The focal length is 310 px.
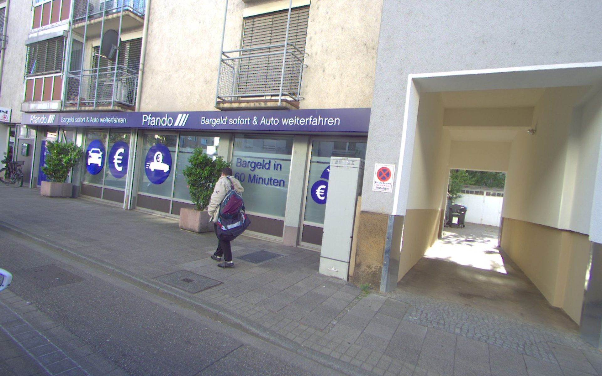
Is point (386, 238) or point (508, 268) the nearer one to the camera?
point (386, 238)

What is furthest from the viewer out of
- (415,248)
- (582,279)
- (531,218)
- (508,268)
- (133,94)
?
(133,94)

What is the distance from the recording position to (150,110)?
30.8ft

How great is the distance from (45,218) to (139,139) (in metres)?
3.37

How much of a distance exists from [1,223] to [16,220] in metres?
0.41

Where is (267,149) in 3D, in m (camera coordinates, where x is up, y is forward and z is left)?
(1.45, 9.90, 1.13)

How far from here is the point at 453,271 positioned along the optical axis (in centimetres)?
674

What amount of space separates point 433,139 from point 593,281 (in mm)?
4489

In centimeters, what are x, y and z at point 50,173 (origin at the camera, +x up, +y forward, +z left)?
(76, 1056, 861)

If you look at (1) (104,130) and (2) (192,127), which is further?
(1) (104,130)

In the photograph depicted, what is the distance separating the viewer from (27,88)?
1206 centimetres

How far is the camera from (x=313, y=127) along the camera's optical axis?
6242 mm

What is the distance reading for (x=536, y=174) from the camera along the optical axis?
713 cm

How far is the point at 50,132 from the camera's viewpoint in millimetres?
13052

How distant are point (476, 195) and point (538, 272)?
22.6 metres

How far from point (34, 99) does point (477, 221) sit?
29524 mm

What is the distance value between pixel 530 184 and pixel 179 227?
8.75m

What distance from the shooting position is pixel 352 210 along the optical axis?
488 centimetres

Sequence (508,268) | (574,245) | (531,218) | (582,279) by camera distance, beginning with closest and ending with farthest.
(582,279) → (574,245) → (531,218) → (508,268)

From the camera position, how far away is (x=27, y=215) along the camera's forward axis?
732 cm

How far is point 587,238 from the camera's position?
4310 mm

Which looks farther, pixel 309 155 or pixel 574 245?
pixel 309 155

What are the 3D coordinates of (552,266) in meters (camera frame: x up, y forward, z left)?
(-1.17, 5.35, -4.33)
